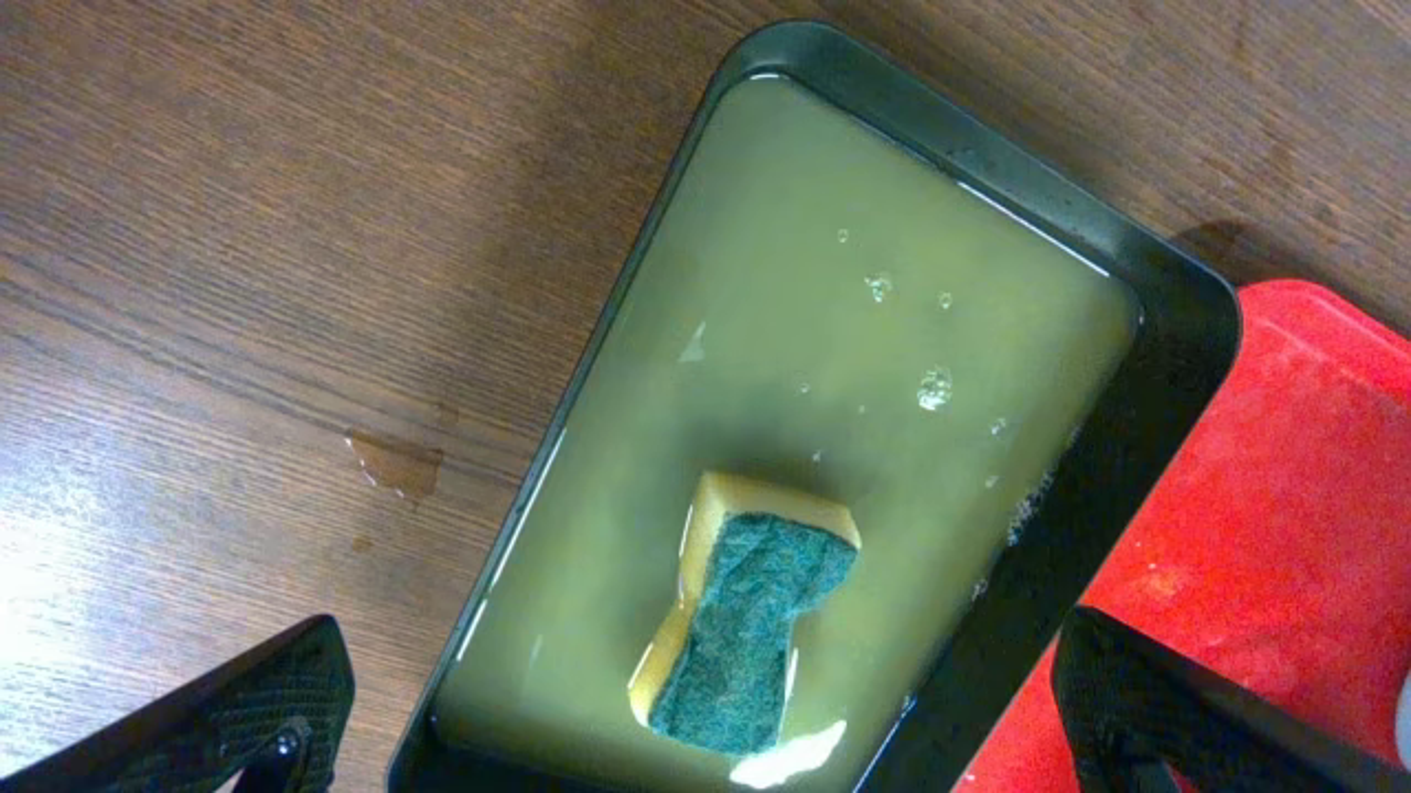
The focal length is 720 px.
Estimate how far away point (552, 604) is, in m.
0.254
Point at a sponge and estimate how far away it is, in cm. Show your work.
Position in the image: (772, 540)
Opposite edges: (699, 745), (788, 489)
Span in the image = sqrt((788 - 699)^2 + (745 - 489)^2) = 271 px
Real span ≈ 9.3 cm
Depth = focal length * real span / span in the image = 720 * 9.3 / 271 = 24.7 cm
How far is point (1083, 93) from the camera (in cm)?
23.9
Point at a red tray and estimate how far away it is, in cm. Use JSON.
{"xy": [1257, 571], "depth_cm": 30.5}
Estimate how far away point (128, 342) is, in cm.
21.2
